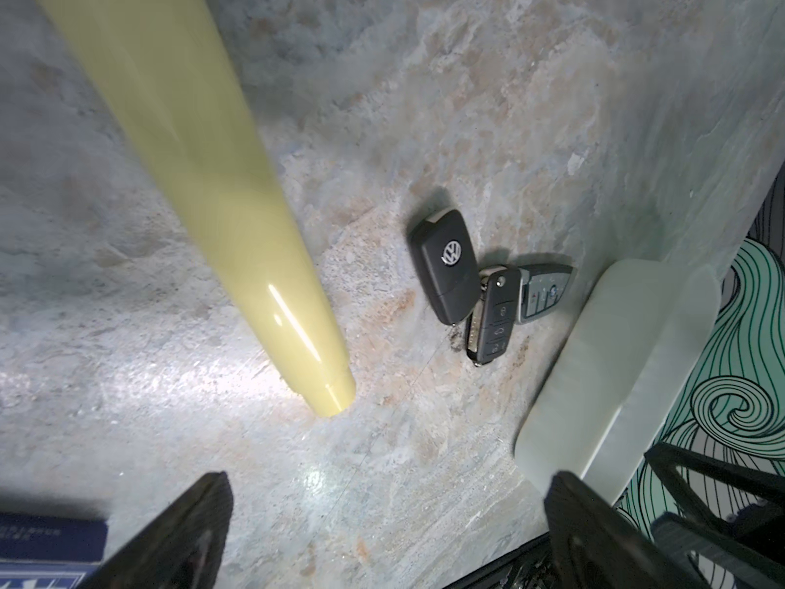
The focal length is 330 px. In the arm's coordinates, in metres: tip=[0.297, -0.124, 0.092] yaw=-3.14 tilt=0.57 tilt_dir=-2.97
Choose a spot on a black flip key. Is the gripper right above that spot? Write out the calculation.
Black flip key: at (494, 311)
Going straight down, the gripper lands at: (314, 383)
Error right in the image ≈ 0.126 m
Error up in the image ≈ -0.003 m
Image right, in the arm's axes = (cos(yaw), sin(yaw)) = (cos(-3.14), sin(-3.14)) = (-1.000, -0.002)
Image up, in the arm's axes = (-sin(yaw), cos(yaw)) = (0.002, -1.000)
Move = error right × image right + error up × image up = 0.126 × (-1.000, -0.002) + (-0.003) × (0.002, -1.000) = (-0.126, 0.003) m
Goal = tip + move = (0.297, -0.124) + (-0.126, 0.003) = (0.171, -0.121) m
Distance to move = √((-0.126)² + 0.003²) = 0.126 m
Lined up (within 0.02 m)? 0.126 ≥ 0.02, so no
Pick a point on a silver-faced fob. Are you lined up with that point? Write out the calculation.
Silver-faced fob: at (543, 279)
Going straight down, the gripper lands at: (314, 383)
Error right in the image ≈ 0.179 m
Error up in the image ≈ 0.007 m
Image right, in the arm's axes = (cos(yaw), sin(yaw)) = (cos(-3.14), sin(-3.14)) = (-1.000, -0.002)
Image up, in the arm's axes = (-sin(yaw), cos(yaw)) = (0.002, -1.000)
Move = error right × image right + error up × image up = 0.179 × (-1.000, -0.002) + 0.007 × (0.002, -1.000) = (-0.179, -0.007) m
Goal = tip + move = (0.297, -0.124) + (-0.179, -0.007) = (0.118, -0.131) m
Distance to move = √((-0.179)² + (-0.007)²) = 0.179 m
Lined up (within 0.02 m)? 0.179 ≥ 0.02, so no
